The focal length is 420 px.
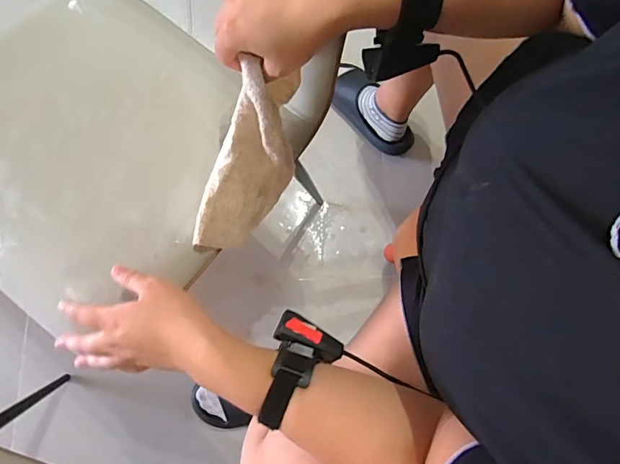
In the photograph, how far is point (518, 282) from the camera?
0.813 ft

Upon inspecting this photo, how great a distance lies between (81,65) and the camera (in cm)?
54.4

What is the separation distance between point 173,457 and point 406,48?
84.6 centimetres

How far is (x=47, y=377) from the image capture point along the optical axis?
805 mm

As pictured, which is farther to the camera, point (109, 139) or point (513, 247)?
point (109, 139)

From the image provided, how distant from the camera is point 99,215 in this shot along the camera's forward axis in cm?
50.6

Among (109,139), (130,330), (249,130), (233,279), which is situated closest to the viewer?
(130,330)

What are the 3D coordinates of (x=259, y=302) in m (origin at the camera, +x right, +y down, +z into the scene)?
(-0.111, 0.156, 0.925)

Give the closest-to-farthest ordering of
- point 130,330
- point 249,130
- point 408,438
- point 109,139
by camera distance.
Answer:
1. point 408,438
2. point 130,330
3. point 249,130
4. point 109,139

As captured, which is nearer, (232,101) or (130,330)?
(130,330)

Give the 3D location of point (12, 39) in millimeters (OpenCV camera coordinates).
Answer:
(-403, -261, 573)

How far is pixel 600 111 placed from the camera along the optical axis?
23.0cm

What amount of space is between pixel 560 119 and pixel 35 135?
56.2 centimetres

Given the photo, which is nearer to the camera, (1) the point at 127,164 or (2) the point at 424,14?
(2) the point at 424,14

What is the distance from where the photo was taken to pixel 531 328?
0.233 m

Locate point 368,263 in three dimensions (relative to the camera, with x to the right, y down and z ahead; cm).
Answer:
(13.5, 7.3, 98.5)

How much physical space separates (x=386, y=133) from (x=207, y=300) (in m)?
0.560

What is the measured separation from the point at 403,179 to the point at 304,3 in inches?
28.67

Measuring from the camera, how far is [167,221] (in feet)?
1.667

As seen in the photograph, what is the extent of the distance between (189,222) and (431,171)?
27.64 inches

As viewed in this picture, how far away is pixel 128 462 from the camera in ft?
2.744

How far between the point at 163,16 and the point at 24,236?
343mm

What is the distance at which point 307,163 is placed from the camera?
1017 mm
